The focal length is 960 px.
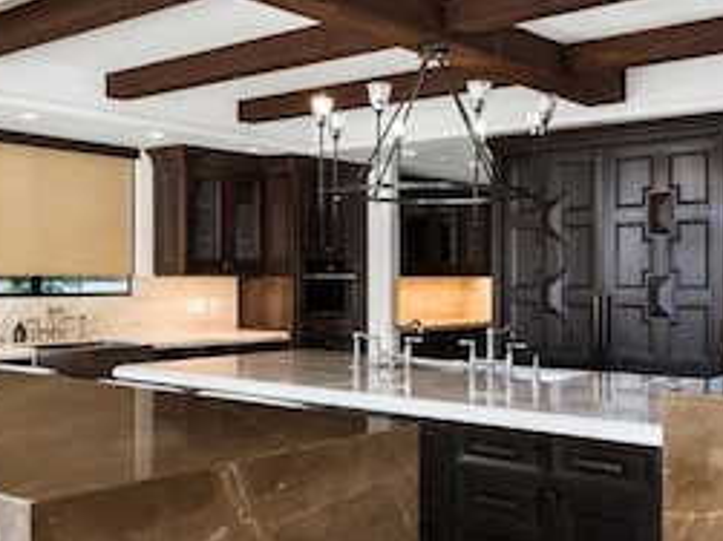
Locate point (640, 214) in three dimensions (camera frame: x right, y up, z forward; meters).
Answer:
(1.78, 0.35, 6.11)

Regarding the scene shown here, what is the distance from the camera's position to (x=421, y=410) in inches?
132

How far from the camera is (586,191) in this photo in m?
6.39

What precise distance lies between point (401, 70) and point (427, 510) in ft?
9.22

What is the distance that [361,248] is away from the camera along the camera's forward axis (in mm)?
7975

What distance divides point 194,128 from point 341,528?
495 cm

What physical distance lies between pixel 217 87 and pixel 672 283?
123 inches

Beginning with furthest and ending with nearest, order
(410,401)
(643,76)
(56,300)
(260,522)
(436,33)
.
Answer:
(56,300) > (643,76) > (436,33) > (410,401) > (260,522)

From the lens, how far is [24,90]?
559 centimetres

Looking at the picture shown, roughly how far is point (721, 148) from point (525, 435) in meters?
3.28

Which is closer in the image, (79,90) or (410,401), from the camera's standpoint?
(410,401)

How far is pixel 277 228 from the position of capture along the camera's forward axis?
25.0 ft

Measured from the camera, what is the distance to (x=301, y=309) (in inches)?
297

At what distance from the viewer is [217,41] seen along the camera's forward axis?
16.3ft

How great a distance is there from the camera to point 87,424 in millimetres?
2245

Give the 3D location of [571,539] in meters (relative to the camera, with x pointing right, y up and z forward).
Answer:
(0.69, -0.89, 3.09)

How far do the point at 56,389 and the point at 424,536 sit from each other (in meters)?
1.45

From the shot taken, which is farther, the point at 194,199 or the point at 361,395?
the point at 194,199

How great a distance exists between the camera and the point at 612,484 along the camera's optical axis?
2997 millimetres

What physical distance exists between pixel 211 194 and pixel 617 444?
494cm

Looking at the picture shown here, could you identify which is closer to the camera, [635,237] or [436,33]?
[436,33]

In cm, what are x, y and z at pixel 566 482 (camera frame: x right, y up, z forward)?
(67, -70, 311)

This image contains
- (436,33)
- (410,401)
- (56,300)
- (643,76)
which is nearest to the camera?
(410,401)
